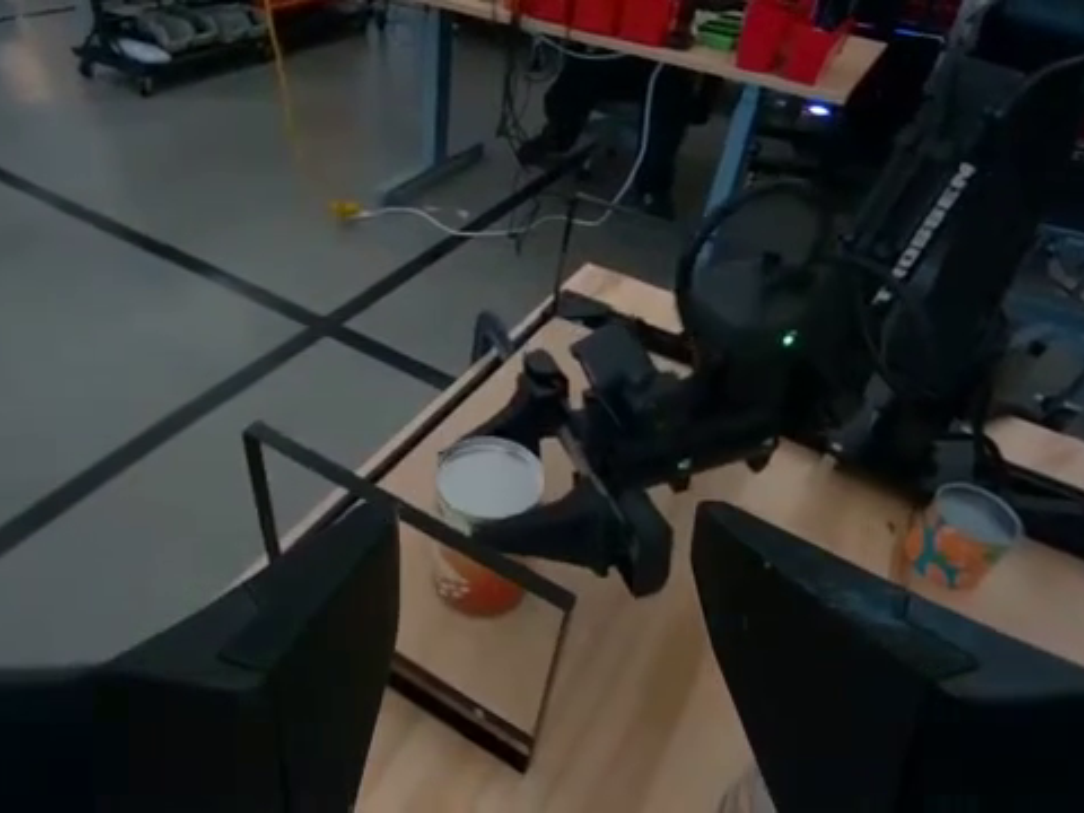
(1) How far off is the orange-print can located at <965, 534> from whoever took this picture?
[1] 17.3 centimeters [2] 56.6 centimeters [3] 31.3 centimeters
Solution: 2
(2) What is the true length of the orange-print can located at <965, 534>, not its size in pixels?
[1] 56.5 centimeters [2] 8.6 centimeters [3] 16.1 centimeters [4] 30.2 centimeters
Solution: 2
